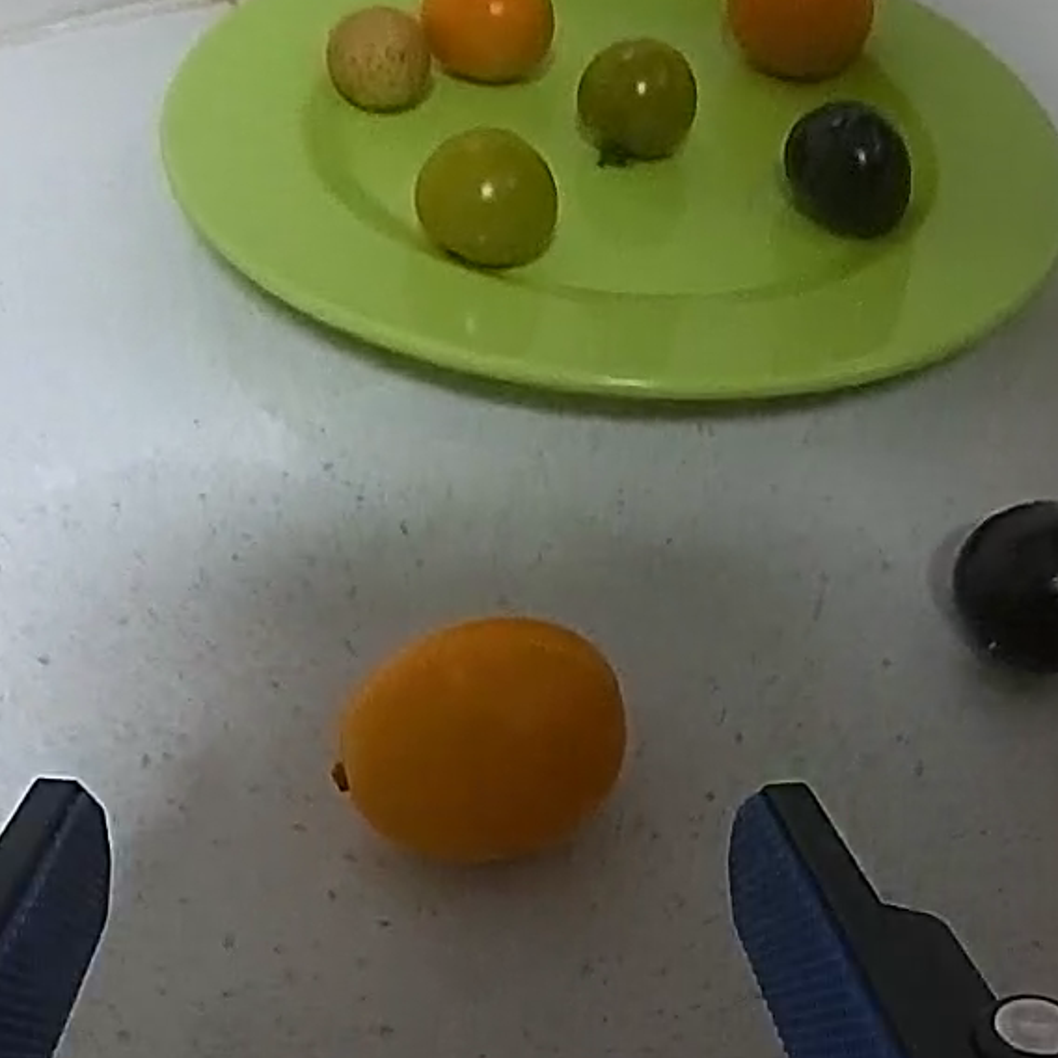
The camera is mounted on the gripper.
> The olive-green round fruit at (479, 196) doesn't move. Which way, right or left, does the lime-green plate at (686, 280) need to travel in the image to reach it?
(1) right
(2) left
2
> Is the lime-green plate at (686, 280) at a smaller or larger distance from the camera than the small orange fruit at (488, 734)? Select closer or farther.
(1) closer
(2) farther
2
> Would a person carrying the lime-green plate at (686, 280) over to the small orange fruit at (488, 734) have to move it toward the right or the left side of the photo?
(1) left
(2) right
1
